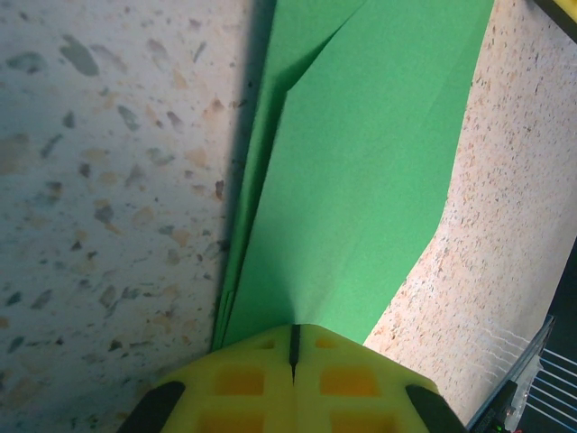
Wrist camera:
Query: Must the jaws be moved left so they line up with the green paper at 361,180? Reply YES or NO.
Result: NO
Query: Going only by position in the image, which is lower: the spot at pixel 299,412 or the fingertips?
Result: the spot at pixel 299,412
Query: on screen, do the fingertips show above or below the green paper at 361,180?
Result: below
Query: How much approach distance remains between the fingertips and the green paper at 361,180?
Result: 16 millimeters
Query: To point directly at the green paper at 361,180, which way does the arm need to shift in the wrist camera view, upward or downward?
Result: up
